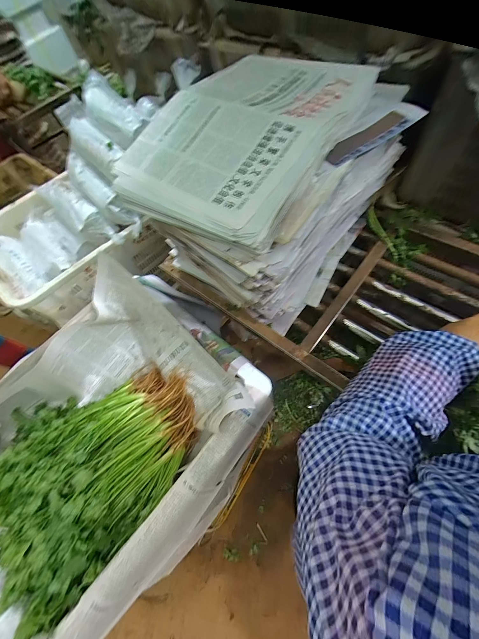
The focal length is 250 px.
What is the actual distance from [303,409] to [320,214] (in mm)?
1023

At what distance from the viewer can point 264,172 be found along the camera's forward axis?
0.347 m

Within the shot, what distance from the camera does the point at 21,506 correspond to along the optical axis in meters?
0.422

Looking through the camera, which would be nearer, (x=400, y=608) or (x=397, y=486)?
(x=400, y=608)

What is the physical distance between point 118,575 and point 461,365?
551mm

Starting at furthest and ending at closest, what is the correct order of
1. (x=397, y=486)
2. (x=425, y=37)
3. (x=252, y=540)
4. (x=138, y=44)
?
(x=252, y=540) > (x=138, y=44) > (x=425, y=37) > (x=397, y=486)

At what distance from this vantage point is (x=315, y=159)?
34.6 centimetres

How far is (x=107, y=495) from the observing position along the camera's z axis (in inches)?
16.51

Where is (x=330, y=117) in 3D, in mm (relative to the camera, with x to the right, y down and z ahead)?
(132, -294, 365)

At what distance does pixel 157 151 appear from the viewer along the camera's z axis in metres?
0.409

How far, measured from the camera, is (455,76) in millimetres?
486

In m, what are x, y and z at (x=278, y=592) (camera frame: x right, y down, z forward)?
(0.146, 1.025, 0.940)

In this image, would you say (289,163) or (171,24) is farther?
(171,24)

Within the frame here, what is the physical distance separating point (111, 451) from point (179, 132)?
56.7cm

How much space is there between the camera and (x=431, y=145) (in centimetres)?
59.9

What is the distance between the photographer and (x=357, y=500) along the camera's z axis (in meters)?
0.186

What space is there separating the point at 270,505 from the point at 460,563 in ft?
3.854

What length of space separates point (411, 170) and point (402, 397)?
682 millimetres

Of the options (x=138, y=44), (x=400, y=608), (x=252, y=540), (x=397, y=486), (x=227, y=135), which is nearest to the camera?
(x=400, y=608)

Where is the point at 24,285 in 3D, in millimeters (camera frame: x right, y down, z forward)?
(-699, -109, 814)

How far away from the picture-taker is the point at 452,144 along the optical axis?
0.590 meters

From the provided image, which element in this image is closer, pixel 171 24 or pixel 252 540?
pixel 171 24

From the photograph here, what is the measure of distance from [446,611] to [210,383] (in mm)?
468
